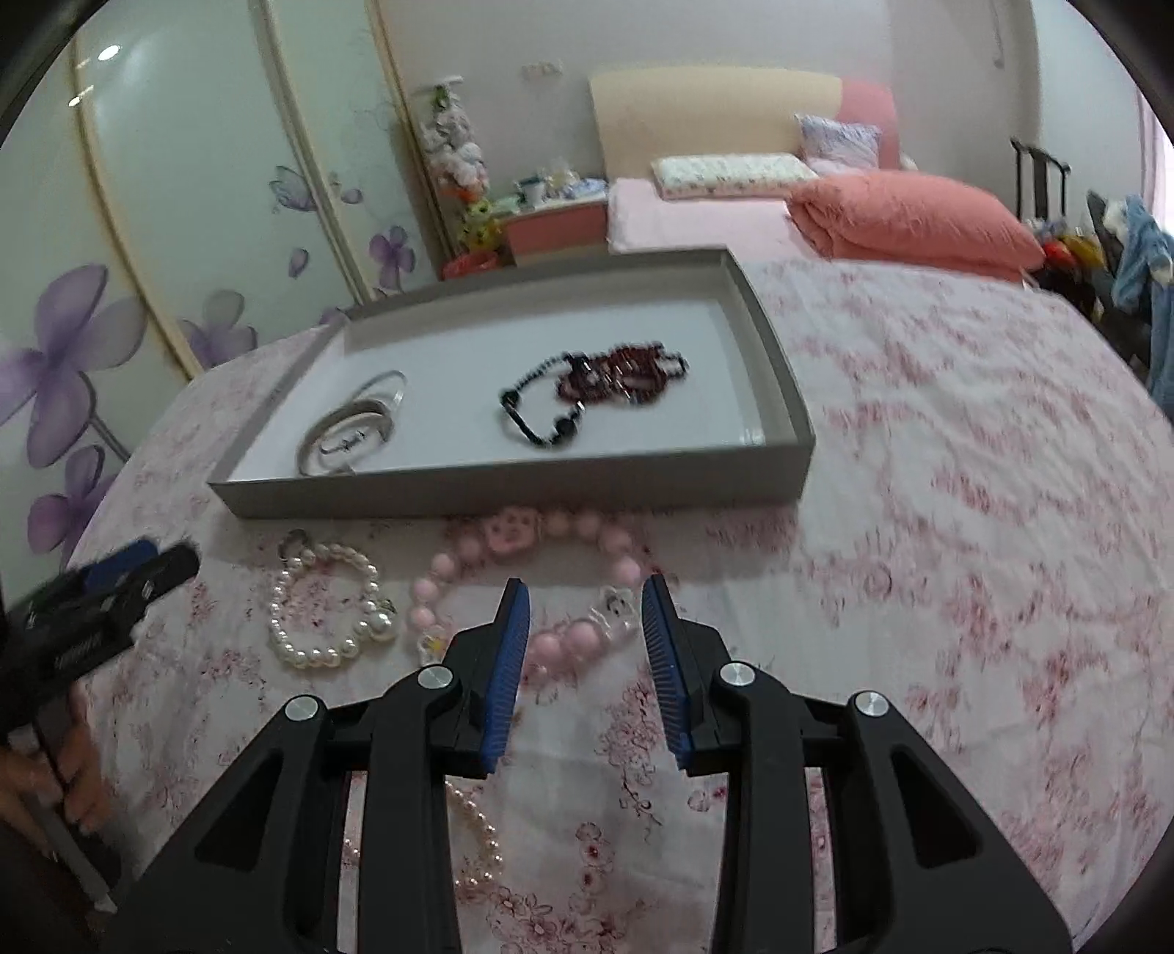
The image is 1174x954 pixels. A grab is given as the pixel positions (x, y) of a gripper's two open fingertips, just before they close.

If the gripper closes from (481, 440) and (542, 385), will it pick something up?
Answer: Yes

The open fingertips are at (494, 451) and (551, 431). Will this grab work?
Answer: No

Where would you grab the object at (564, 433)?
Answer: [[493, 395], [596, 447]]

